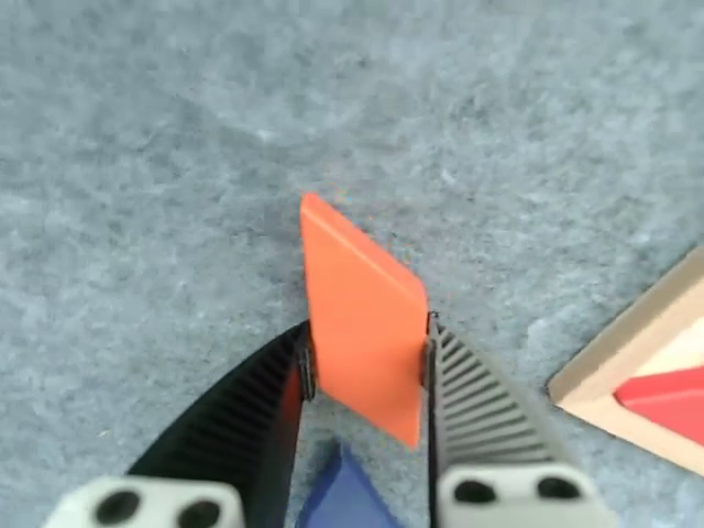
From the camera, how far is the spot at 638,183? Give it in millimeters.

111mm

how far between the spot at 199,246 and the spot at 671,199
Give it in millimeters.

111mm

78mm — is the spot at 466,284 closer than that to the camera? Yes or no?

no

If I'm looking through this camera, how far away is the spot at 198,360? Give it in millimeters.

142mm

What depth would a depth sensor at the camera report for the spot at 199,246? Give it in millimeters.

123mm

